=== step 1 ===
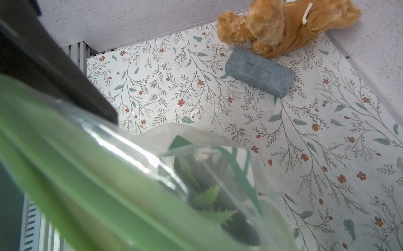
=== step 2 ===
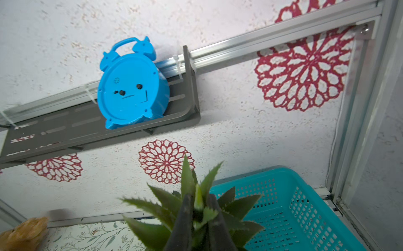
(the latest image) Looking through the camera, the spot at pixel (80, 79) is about 315 mm away.
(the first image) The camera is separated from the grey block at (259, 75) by 344 mm.
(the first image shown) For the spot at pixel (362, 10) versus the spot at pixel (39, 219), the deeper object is the spot at pixel (362, 10).
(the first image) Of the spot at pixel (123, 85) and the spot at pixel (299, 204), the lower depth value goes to the spot at pixel (299, 204).
